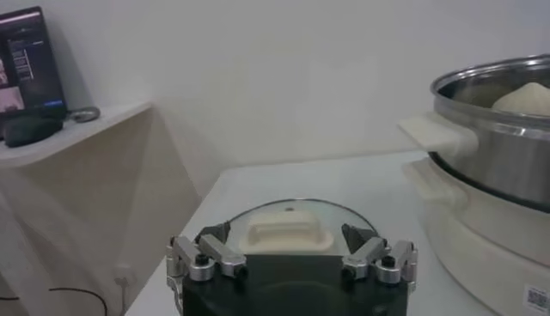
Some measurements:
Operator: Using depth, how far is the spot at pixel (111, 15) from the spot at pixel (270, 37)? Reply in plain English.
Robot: Roughly 0.387m.
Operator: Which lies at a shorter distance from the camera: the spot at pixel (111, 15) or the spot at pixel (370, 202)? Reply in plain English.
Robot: The spot at pixel (370, 202) is closer.
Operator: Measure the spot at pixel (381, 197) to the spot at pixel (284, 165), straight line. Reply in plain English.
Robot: It comes to 0.263m.
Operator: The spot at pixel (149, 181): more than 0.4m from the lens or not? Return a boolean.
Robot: true
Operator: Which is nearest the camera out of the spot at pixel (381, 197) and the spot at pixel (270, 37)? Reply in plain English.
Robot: It's the spot at pixel (381, 197).
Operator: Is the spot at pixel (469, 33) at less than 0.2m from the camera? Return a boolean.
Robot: false
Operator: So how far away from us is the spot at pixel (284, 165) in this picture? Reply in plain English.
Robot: It's roughly 0.707m from the lens.
